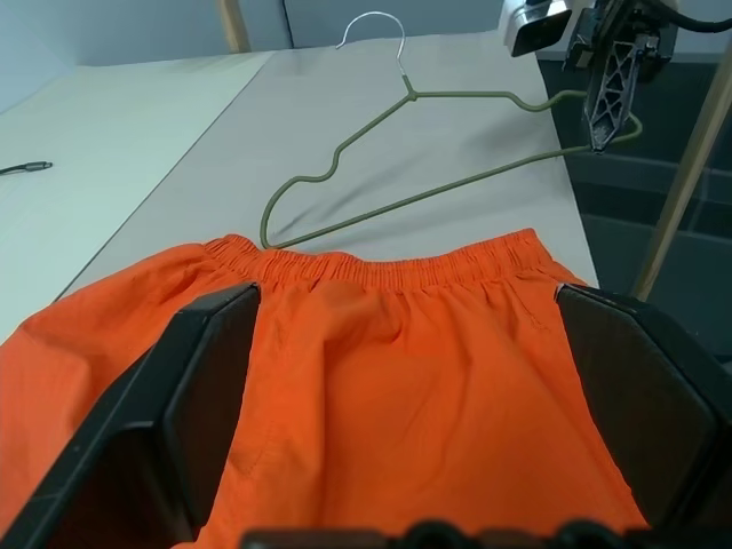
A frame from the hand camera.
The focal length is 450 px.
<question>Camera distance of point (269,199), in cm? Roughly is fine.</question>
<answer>about 38 centimeters</answer>
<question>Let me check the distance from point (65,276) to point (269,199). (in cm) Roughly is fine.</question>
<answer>about 17 centimeters</answer>
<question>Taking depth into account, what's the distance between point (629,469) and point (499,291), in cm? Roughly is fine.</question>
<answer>about 19 centimeters</answer>
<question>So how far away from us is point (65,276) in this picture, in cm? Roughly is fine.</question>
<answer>about 35 centimeters</answer>
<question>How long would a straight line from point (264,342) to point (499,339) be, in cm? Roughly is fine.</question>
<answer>about 13 centimeters</answer>
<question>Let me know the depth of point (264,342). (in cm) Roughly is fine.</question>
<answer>about 25 centimeters</answer>
